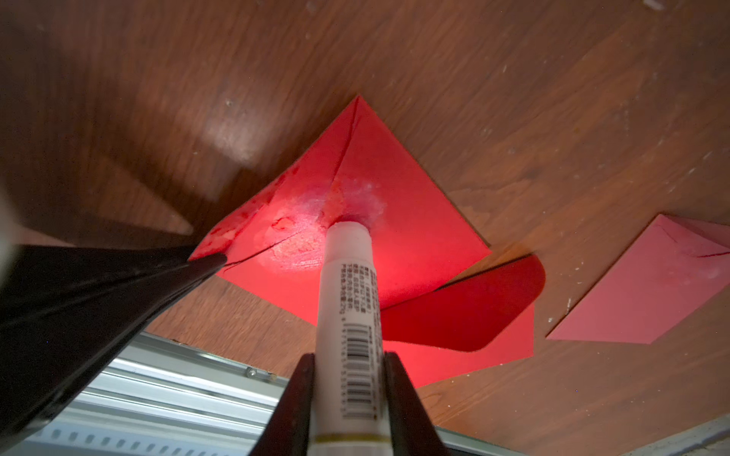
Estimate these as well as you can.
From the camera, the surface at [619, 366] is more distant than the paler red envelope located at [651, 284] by 7 centimeters.
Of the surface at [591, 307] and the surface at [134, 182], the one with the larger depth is the surface at [591, 307].
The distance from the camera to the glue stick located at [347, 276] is 10 centimeters.
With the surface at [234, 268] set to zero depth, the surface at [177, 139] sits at -3 centimeters.
